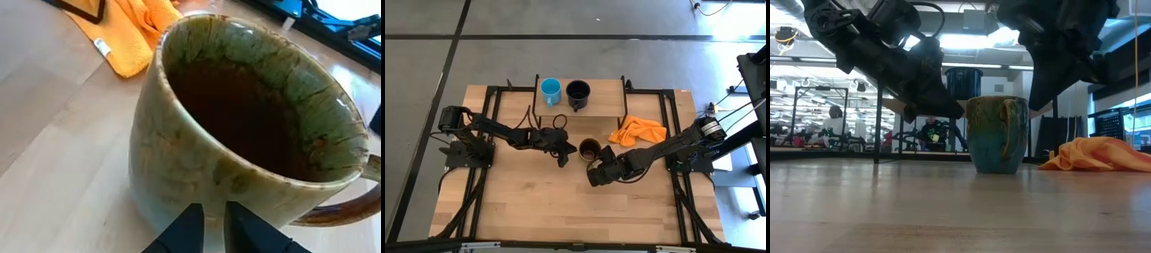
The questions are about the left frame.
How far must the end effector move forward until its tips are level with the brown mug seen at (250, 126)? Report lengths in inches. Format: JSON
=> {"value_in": 3.5}
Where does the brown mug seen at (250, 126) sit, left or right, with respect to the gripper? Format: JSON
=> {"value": "right"}
